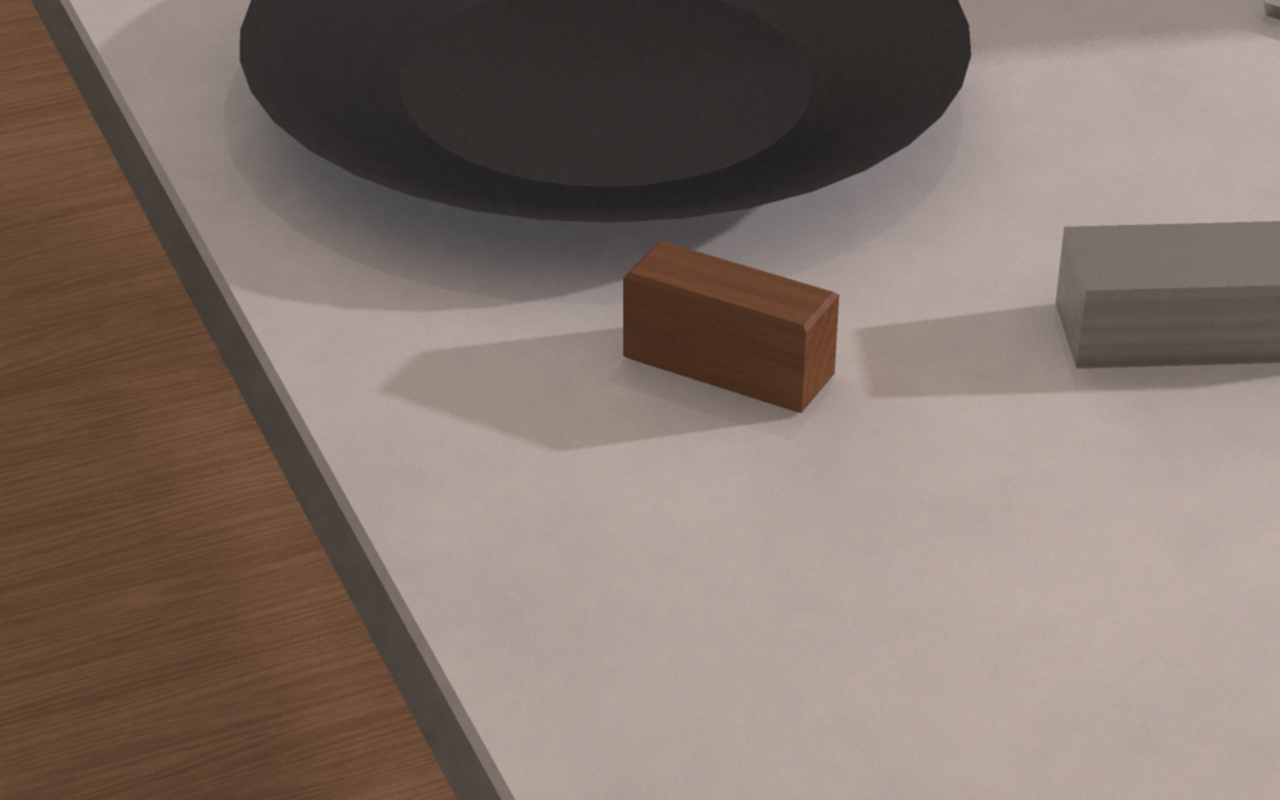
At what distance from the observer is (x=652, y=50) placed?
2.685 ft

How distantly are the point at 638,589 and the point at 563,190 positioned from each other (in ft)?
0.534

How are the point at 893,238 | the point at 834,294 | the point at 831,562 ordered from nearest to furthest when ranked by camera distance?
the point at 831,562, the point at 834,294, the point at 893,238

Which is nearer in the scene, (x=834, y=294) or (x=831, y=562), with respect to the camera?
(x=831, y=562)

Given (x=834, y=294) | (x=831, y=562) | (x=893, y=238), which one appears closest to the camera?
(x=831, y=562)

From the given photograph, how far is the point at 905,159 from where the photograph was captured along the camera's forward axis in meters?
0.776

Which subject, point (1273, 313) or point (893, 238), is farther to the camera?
point (893, 238)

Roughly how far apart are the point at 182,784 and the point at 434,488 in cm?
107.4

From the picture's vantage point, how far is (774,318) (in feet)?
2.180

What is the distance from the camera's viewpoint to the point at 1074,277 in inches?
27.25

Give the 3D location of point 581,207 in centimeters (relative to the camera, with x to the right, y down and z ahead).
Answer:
(-1.5, -5.1, 72.4)

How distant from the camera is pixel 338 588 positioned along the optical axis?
6.004 ft

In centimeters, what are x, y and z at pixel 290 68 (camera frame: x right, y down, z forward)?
(-10.0, -9.5, 78.3)

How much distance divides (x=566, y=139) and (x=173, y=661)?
3.481 feet

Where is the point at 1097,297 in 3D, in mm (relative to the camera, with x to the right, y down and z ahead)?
(114, -26, 681)

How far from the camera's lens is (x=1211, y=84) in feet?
2.664

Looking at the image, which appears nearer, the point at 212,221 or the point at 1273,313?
the point at 1273,313

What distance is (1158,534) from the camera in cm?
63.9

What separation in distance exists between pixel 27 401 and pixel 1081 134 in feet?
4.409

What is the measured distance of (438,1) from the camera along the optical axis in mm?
838

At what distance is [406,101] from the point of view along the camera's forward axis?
31.22 inches

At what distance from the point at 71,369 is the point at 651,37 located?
128.4 cm

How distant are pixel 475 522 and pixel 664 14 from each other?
9.80 inches
